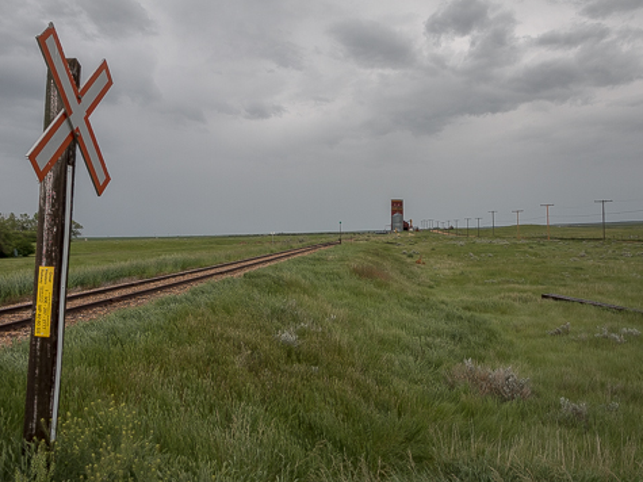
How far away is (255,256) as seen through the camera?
32027 mm

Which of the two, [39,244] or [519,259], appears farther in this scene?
[519,259]

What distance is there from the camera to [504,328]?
11.9m

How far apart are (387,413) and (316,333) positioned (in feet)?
9.64

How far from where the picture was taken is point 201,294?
10695 mm

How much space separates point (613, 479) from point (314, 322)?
19.3 ft

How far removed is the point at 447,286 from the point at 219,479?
21.3 m

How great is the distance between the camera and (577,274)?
26429mm

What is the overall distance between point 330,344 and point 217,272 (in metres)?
13.8

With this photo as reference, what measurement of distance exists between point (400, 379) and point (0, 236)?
78645 mm

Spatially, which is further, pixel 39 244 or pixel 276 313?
pixel 276 313

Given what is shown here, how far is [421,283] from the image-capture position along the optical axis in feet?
74.6

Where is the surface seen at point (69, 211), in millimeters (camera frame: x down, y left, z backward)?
(-221, 1921, -3122)

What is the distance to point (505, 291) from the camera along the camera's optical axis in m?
19.5

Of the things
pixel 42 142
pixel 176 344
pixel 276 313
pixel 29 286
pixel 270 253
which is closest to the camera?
pixel 42 142

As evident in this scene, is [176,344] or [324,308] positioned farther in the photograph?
[324,308]

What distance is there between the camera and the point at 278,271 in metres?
16.1

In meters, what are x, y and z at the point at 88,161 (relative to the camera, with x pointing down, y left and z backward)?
(-0.62, 1.81, -3.16)

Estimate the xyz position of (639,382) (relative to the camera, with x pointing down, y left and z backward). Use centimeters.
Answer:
(264, -592, -673)

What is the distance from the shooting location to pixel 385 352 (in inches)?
301

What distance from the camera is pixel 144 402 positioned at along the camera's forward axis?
168 inches

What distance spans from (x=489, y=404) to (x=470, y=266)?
2964 cm

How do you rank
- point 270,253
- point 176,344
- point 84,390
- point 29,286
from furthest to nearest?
1. point 270,253
2. point 29,286
3. point 176,344
4. point 84,390
